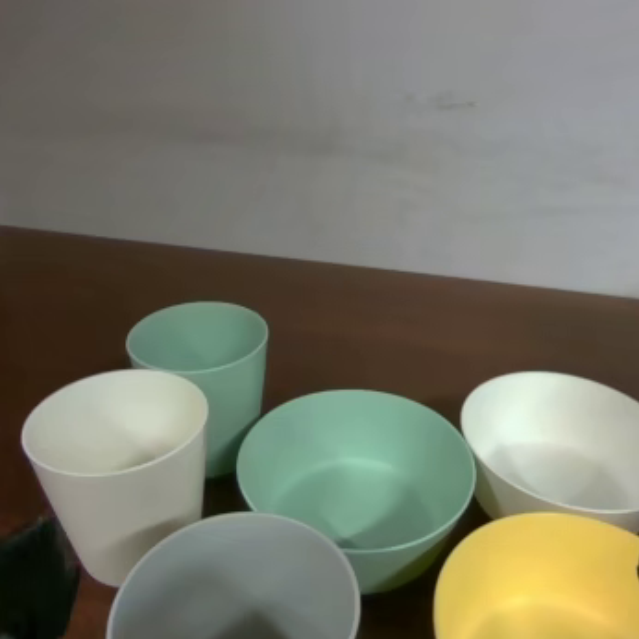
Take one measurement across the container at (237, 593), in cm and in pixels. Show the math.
Physical size ≈ 7.6 cm
Edges: (120, 589), (357, 589)
Apparent size = 357 - 120 = 237 px
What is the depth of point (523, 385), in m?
0.38
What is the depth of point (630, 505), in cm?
34.3
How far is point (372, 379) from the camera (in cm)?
45.9
